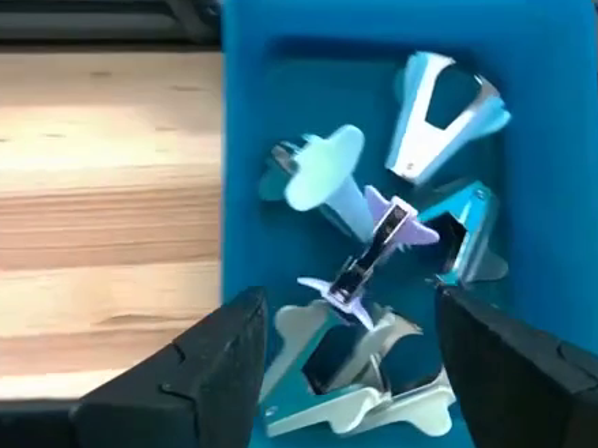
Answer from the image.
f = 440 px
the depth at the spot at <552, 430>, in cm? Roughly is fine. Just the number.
6
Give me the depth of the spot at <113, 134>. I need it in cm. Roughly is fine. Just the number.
20
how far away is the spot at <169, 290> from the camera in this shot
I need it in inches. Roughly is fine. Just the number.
8
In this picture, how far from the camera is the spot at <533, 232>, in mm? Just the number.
179
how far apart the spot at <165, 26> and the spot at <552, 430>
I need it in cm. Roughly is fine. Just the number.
20
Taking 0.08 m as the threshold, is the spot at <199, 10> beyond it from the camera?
yes
